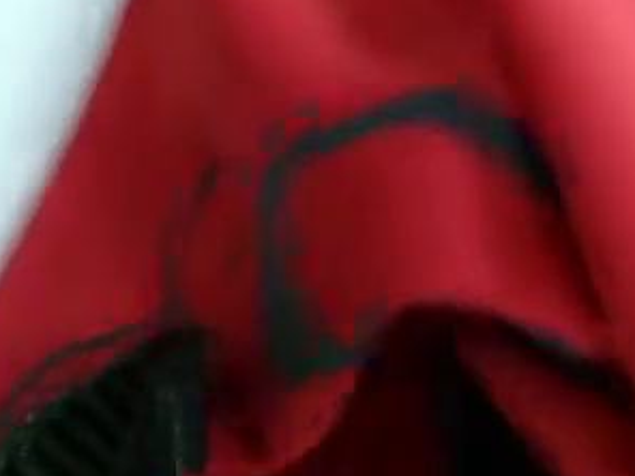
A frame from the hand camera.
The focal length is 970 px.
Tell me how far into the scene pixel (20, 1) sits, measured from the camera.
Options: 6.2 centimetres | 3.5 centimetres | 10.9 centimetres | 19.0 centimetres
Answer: 19.0 centimetres
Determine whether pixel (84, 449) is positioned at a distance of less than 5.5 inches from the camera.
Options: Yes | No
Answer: Yes
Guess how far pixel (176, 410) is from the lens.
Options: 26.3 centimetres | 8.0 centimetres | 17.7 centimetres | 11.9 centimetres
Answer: 11.9 centimetres
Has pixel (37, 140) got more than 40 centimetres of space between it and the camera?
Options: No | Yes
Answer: No
